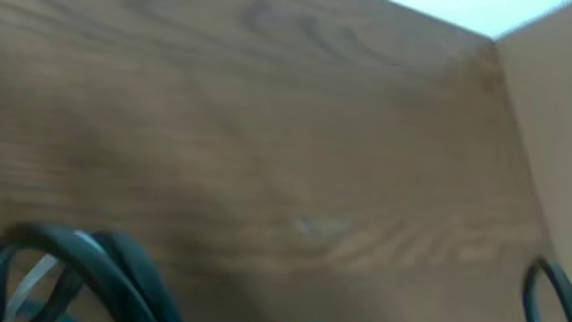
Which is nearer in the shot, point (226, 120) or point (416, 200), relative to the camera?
point (226, 120)

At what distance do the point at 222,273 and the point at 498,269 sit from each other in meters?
0.458

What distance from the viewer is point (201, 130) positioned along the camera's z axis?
1.666 feet

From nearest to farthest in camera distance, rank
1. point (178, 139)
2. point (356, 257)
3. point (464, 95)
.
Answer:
point (178, 139)
point (356, 257)
point (464, 95)

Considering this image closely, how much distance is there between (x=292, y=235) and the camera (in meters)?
0.550

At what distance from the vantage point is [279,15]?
636 mm

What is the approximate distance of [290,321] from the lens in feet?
1.694

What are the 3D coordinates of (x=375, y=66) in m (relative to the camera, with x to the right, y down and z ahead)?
(0.106, -0.116, 0.738)

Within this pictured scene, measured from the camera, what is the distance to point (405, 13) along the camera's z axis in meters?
0.836

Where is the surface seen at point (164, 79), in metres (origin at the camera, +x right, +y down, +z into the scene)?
(-0.107, -0.071, 0.495)

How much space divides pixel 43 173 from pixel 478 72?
733 mm

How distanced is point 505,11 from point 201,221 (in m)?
0.649

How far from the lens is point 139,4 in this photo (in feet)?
1.640

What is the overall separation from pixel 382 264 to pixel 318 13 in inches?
11.56

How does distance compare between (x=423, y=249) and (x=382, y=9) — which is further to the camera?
(x=382, y=9)

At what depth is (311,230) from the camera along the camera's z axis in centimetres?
57.0

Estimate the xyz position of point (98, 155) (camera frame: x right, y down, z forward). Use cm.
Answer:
(-14.4, -0.4, 42.6)

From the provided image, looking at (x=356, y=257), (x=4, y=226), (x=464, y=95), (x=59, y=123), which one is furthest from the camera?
(x=464, y=95)

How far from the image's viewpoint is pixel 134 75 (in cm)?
47.2

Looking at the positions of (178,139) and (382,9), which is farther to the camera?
(382,9)

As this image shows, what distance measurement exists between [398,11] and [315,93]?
25.8 centimetres

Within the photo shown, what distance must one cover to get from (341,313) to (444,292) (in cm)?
18.5

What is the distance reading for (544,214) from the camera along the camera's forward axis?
3.103 feet
